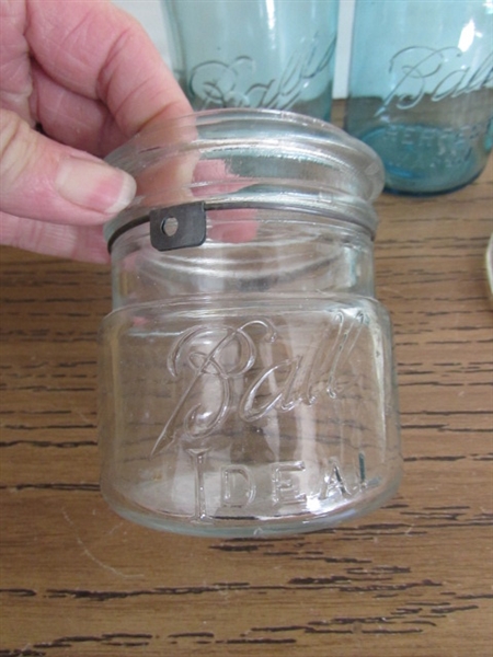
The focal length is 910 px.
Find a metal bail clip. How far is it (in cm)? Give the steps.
Location: (178, 226)
Endpoints: (150, 234), (205, 219)
Apparent span = sqrt((205 - 150)^2 + (234 - 219)^2) = 57 px
Physical span: about 1.4 cm
Depth = focal length * physical span / apparent span = 910 * 1.4 / 57 = 22.4 cm
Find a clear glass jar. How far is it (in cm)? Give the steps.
Location: (248, 330)
Endpoints: (248, 113), (248, 533)
Apparent span = 533 - 113 = 420 px
Physical span: about 10.4 cm
Depth = focal length * physical span / apparent span = 910 * 10.4 / 420 = 22.5 cm
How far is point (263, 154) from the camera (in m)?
0.220
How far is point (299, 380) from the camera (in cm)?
22.4
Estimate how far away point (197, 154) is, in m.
0.221
